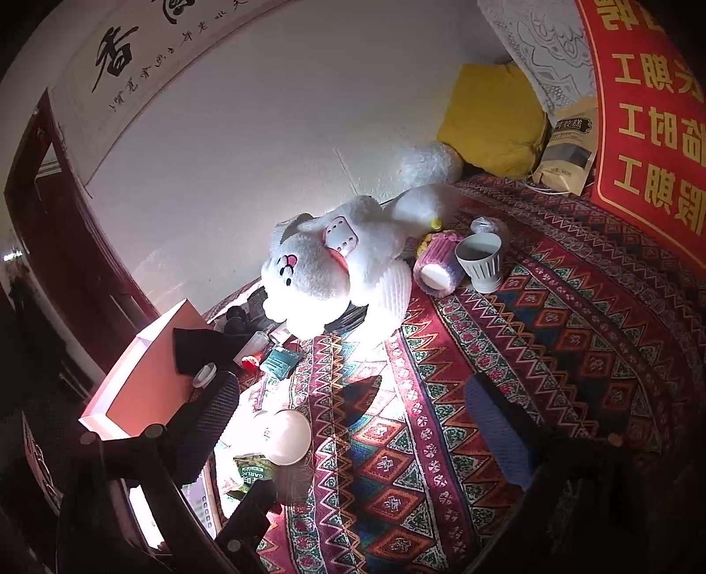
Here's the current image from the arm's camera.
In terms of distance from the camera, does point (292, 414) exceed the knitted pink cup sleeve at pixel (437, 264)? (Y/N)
N
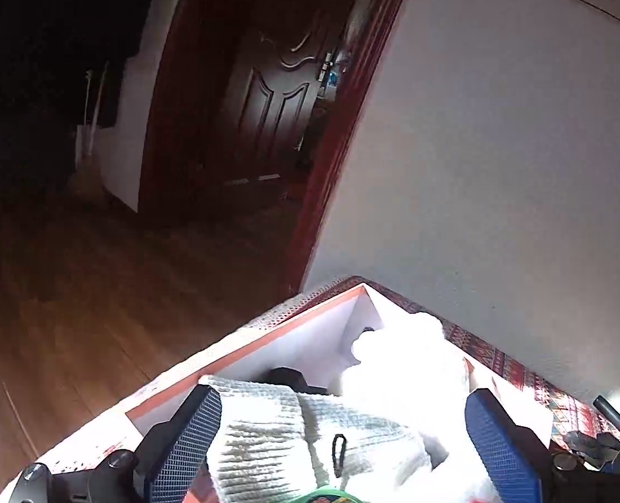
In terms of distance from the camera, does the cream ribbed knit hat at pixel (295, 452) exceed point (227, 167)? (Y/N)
N
